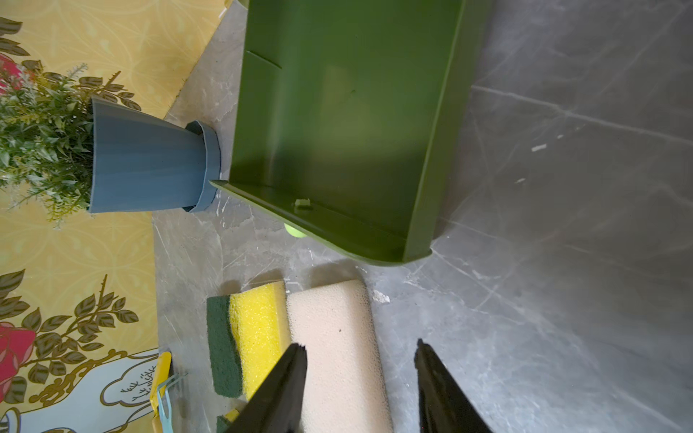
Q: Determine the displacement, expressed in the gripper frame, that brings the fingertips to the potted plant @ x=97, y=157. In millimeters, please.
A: Should be 279 mm to the left, 26 mm up and 196 mm forward.
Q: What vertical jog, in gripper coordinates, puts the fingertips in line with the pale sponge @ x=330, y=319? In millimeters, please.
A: The up/down offset of the pale sponge @ x=330, y=319 from the tool axis, in the gripper's own frame, is 62 mm down.
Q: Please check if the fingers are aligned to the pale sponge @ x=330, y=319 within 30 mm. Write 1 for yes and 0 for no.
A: 0
